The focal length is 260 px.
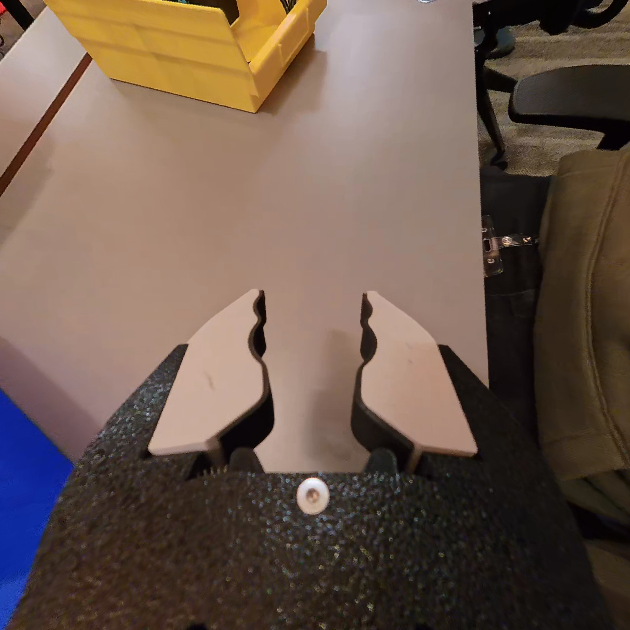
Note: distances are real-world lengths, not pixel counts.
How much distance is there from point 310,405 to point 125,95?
1.678 feet

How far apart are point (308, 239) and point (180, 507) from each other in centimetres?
25.9

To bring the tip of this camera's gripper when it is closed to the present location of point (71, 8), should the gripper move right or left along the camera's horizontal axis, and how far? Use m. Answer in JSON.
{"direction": "left", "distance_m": 0.290}

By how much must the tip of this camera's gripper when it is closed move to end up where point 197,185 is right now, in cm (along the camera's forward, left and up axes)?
(17.5, 14.1, 14.6)

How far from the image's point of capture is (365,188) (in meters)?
0.295

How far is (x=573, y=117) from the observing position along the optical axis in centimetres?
32.8

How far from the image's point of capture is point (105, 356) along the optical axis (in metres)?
0.254

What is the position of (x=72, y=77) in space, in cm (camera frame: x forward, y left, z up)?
(41.7, 38.3, 37.4)

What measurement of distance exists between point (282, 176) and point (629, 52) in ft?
7.378

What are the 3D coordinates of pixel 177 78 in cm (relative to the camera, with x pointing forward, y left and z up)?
(34.7, 18.1, 31.1)

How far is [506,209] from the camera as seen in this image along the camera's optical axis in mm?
301

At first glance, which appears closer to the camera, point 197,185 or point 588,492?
point 588,492

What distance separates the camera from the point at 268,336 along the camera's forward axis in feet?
0.810

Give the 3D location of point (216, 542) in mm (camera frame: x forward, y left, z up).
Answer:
(43, 16, -37)

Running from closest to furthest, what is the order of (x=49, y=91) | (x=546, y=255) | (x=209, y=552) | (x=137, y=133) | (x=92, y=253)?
(x=209, y=552), (x=546, y=255), (x=92, y=253), (x=137, y=133), (x=49, y=91)

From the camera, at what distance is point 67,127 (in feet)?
1.233

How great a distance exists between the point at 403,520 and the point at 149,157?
1.456 ft

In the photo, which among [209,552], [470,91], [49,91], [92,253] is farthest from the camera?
[49,91]

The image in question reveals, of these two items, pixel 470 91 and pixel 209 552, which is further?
pixel 470 91

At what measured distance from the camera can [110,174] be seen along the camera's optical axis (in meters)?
0.337

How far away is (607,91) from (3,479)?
69.1 cm

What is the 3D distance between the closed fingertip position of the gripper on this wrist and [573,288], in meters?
0.217

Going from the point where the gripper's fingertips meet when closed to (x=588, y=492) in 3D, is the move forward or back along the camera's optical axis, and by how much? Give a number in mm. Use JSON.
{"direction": "forward", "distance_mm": 69}

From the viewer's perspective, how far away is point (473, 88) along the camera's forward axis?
13.02 inches

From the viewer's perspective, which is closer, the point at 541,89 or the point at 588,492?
the point at 588,492

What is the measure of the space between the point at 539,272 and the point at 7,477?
1.503 ft

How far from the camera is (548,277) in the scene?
0.241 meters
